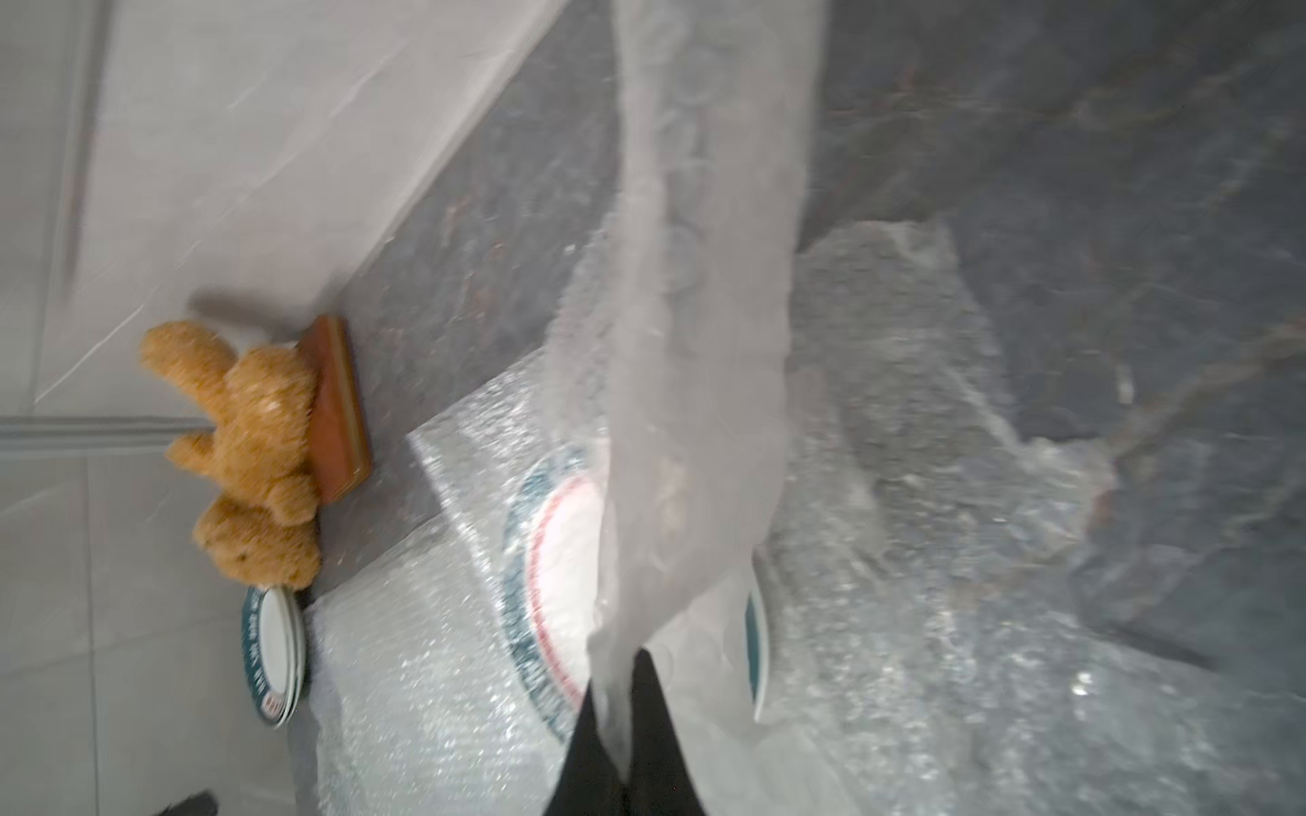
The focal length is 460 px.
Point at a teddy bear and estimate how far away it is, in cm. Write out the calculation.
Pixel: (256, 534)
Opposite edges: (227, 343), (233, 579)
Apparent size = √((233 − 227)² + (579 − 343)²) = 236 px
Real size ≈ 25.8 cm
Distance = focal length × real size / apparent size = 460 × 25.8 / 236 = 50.3 cm
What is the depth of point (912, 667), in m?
0.215
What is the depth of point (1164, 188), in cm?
17.4
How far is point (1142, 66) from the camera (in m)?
0.179
